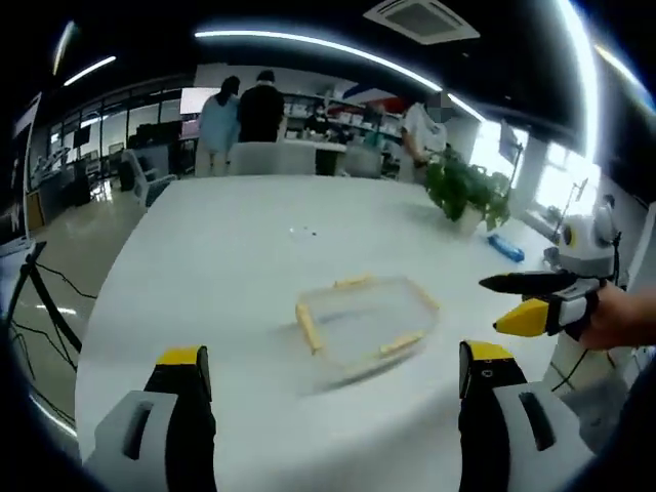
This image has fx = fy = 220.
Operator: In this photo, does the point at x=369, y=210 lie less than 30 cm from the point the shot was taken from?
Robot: no
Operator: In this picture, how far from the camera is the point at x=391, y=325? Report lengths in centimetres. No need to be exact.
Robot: It's about 33 cm away.
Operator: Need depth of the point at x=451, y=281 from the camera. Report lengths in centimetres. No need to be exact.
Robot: Maybe 46 cm.
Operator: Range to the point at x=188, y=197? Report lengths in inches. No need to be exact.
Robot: About 25 in from the camera.
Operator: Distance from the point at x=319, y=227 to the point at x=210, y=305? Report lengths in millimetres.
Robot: I'd say 360 mm.
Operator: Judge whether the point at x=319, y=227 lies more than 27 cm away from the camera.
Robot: yes
